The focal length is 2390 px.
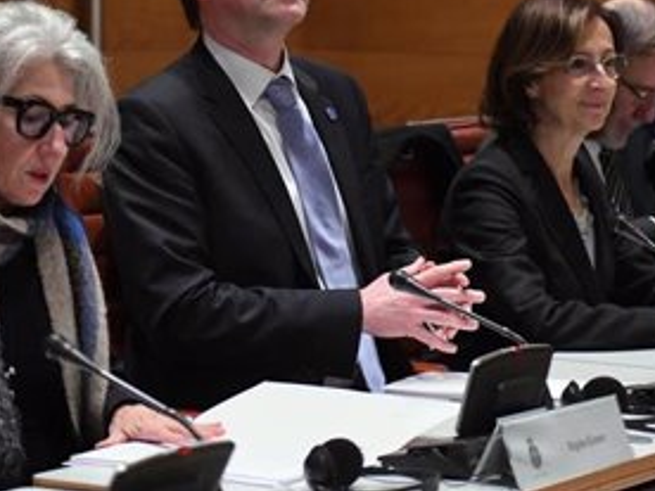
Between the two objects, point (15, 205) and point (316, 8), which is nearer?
point (15, 205)

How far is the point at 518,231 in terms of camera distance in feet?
12.6

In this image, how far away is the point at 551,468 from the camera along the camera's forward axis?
277cm

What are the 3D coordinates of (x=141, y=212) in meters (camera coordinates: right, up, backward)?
(-0.27, 0.05, -3.46)

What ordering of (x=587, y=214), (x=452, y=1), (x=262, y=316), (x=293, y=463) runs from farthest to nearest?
(x=452, y=1) > (x=587, y=214) > (x=262, y=316) > (x=293, y=463)

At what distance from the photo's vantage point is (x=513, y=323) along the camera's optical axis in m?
3.75

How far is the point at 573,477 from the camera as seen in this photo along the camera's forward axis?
110 inches

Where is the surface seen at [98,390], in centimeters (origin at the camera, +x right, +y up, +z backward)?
(-29, -19, -306)

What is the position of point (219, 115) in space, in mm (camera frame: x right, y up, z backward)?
(-160, 194, -3552)

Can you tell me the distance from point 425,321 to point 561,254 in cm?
55

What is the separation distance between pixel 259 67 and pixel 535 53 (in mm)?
503

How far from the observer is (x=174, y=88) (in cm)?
355

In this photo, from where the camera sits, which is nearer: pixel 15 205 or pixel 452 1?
pixel 15 205

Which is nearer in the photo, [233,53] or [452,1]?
[233,53]

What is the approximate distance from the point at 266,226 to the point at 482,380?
83 centimetres

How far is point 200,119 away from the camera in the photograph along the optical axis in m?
3.53

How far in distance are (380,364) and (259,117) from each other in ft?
1.44

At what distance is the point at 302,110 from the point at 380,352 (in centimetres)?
40

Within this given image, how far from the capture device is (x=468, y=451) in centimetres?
275

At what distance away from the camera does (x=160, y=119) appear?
3.50m

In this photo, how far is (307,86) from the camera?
12.2ft

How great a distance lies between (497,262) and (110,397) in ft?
3.04

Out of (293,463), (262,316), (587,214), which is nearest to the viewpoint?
(293,463)
